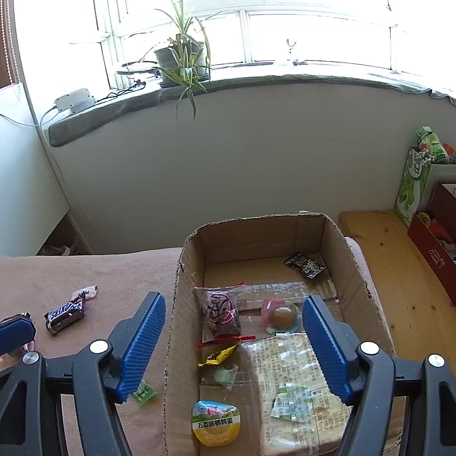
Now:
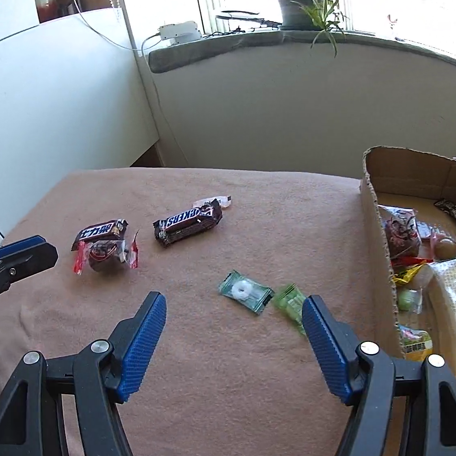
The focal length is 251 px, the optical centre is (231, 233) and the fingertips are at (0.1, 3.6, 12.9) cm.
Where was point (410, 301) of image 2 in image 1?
[223, 380]
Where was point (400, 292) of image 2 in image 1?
[214, 371]
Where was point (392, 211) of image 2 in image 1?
[208, 295]
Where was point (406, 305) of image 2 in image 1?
[219, 383]
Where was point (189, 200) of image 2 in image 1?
[69, 291]
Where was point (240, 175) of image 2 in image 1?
[108, 261]
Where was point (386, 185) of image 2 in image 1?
[226, 255]
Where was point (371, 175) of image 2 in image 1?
[207, 252]
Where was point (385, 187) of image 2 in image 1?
[227, 257]
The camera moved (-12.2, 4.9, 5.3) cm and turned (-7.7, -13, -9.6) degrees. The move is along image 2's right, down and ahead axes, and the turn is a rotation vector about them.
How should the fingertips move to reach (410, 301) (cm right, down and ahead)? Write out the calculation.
Match in image 1: (223, 380)
Lens distortion: too large to triangulate
Estimated depth: about 15.4 cm
Right of the camera: about 14.0 cm
Down from the camera: about 5.3 cm
Offset = (right, down, depth) - fingertips = (14.0, 5.3, 15.4) - (0.1, 3.6, 12.9) = (13.9, 1.7, 2.5) cm
Between the fingers? no
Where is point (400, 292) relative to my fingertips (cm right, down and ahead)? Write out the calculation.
Match in image 1: (214, 371)
Lens distortion: too large to triangulate
Estimated depth: about 16.5 cm
Right of the camera: about 13.7 cm
Down from the camera: about 4.8 cm
Offset = (right, down, depth) - fingertips = (13.7, 4.8, 16.5) - (0.1, 3.6, 12.9) = (13.6, 1.2, 3.6) cm
Between the fingers? no
